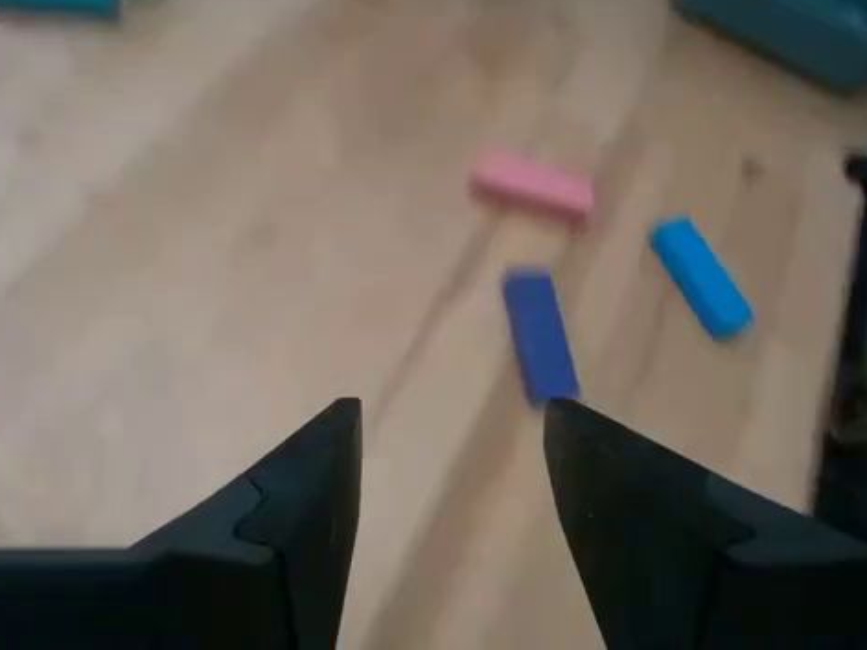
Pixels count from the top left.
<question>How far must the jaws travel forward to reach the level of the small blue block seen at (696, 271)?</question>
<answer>25.4 cm</answer>
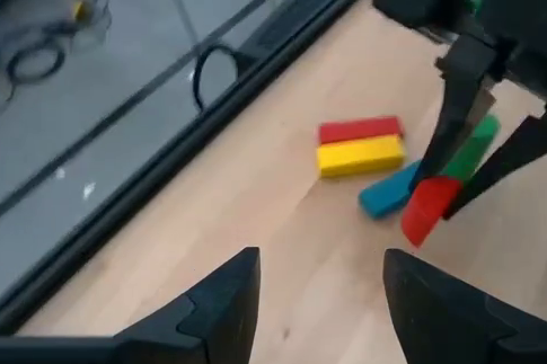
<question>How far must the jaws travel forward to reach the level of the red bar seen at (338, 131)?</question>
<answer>24.4 cm</answer>
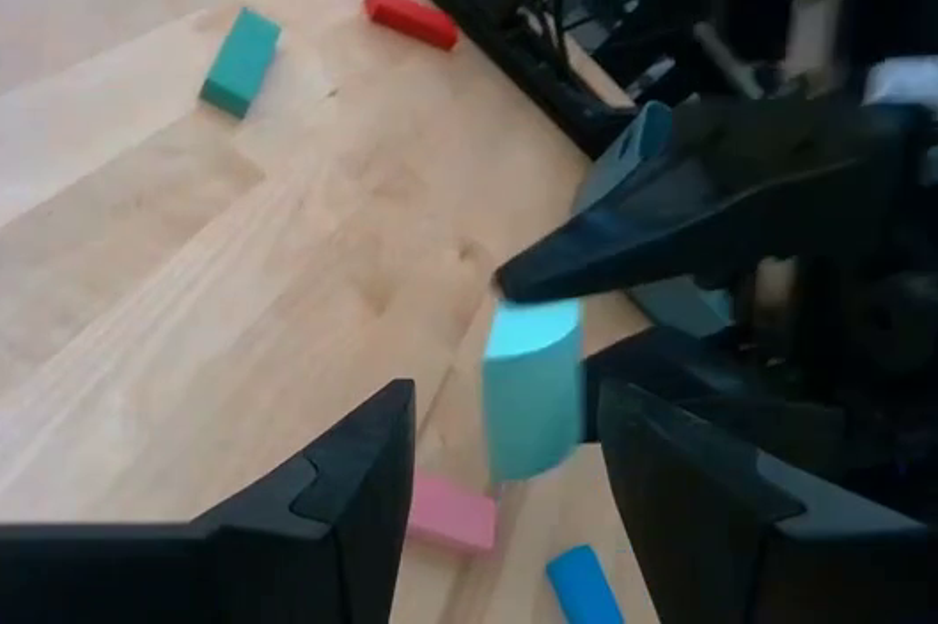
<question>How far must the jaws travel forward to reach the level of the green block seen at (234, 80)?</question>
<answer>22.9 cm</answer>
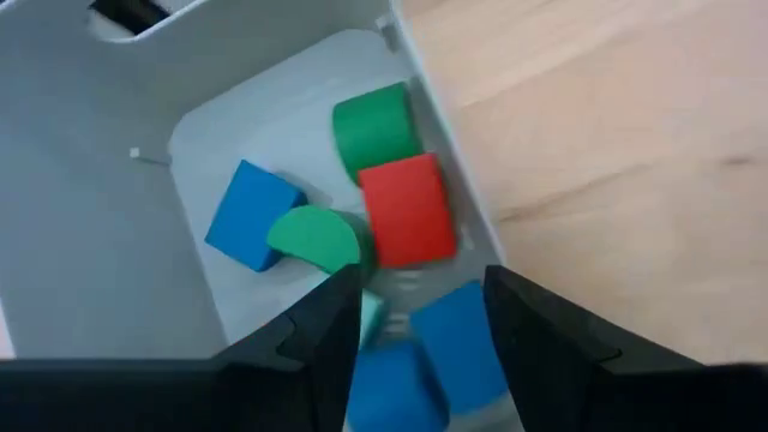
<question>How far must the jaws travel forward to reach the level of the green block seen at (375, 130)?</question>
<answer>5.3 cm</answer>
